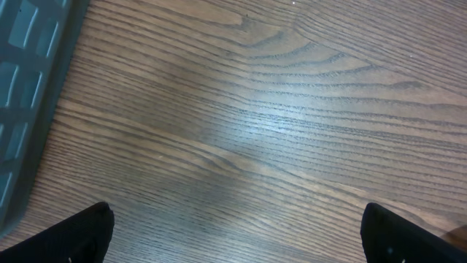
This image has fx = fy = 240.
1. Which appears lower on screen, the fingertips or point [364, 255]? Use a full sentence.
Point [364, 255] is lower in the frame.
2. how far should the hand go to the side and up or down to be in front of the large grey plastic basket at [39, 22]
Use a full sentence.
Move 0.120 m left and 0.069 m up to align with the large grey plastic basket.
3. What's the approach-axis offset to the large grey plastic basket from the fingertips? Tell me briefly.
The large grey plastic basket is 0.089 m ahead.
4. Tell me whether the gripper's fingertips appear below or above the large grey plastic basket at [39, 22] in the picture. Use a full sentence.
In the picture, the gripper's fingertips are below the large grey plastic basket at [39, 22].
